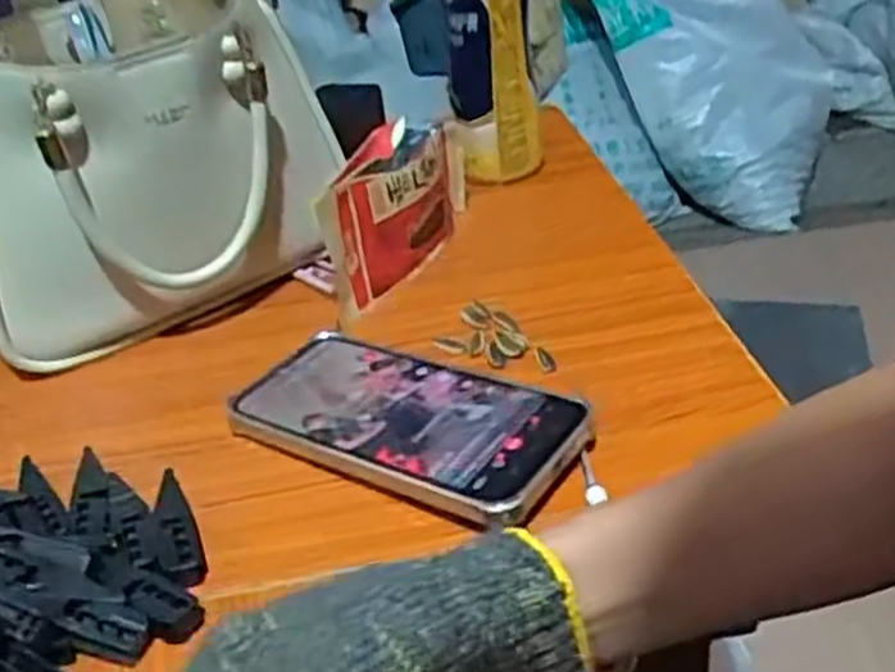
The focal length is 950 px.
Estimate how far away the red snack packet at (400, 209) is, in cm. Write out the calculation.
Edge pixels: (457, 147), (336, 292)
True size across the view ≈ 11.5 cm
Size in pixels = √((457 − 336)² + (292 − 147)²) = 189 px
Distance from the camera = focal length × true size / size in pixels = 950 × 11.5 / 189 = 57.8 cm
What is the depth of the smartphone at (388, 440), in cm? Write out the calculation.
Edge pixels: (255, 381), (563, 472)
True size across the view ≈ 15.2 cm
Size in pixels = √((563 − 255)² + (472 − 381)²) = 321 px
Distance from the camera = focal length × true size / size in pixels = 950 × 15.2 / 321 = 45.0 cm
